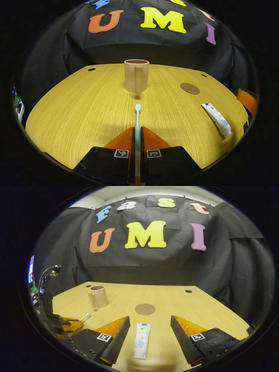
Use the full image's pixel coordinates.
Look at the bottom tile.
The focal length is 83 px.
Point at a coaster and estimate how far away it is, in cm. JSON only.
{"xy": [145, 309], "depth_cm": 33.6}
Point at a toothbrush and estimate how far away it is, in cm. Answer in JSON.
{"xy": [87, 315], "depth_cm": 22.8}
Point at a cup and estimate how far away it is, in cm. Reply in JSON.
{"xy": [98, 296], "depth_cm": 30.0}
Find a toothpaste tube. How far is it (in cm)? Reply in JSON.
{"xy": [141, 341], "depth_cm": 15.9}
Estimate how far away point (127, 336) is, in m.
0.178
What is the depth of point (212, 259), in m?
0.546
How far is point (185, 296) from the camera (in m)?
0.464
